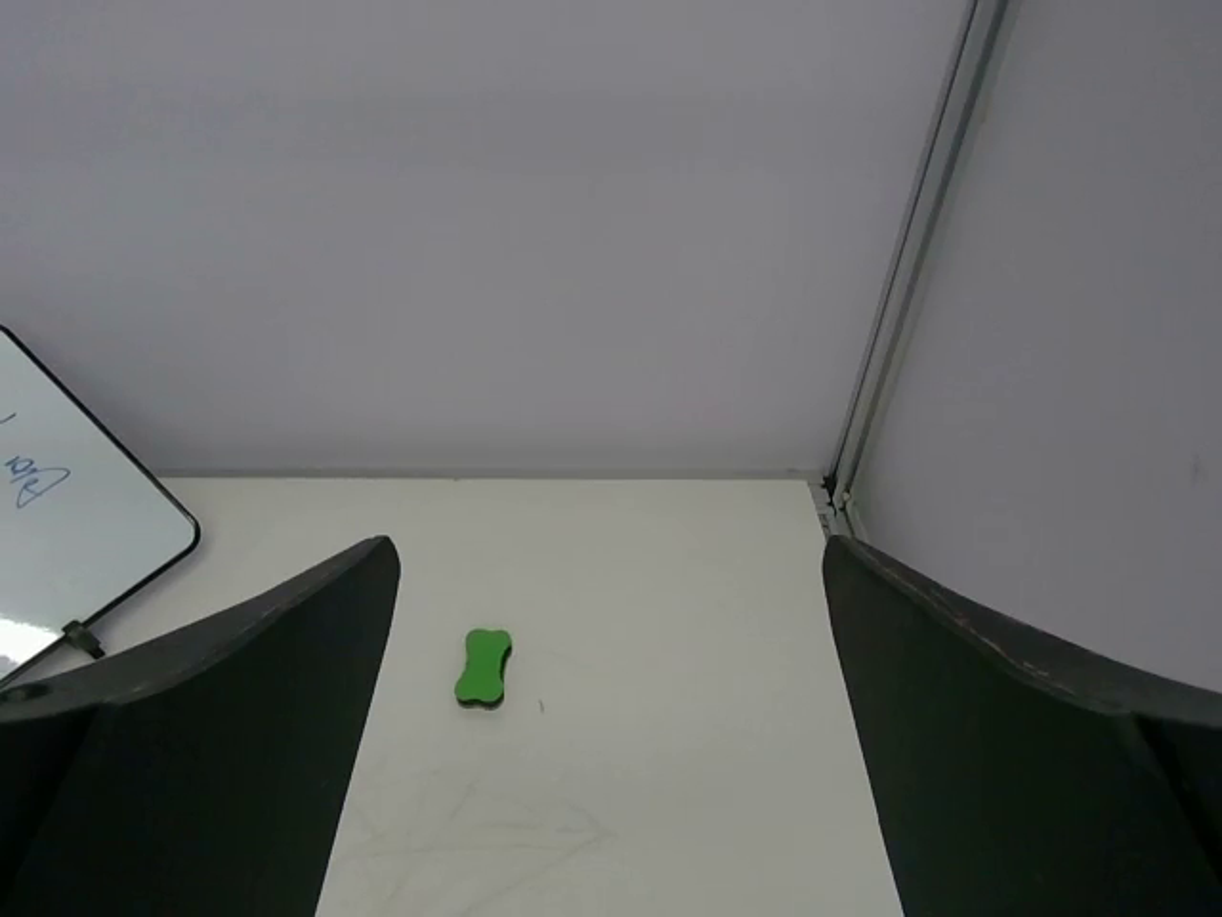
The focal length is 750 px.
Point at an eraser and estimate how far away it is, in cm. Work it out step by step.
Pixel: (485, 669)
Endpoints: (476, 707), (489, 629)
Apparent size = √((489 - 476)² + (707 - 629)²) = 79 px
Real size ≈ 7.2 cm
Depth = focal length × real size / apparent size = 750 × 7.2 / 79 = 68.4 cm
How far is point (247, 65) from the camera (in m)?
0.593
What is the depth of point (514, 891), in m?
0.535
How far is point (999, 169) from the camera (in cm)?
58.7
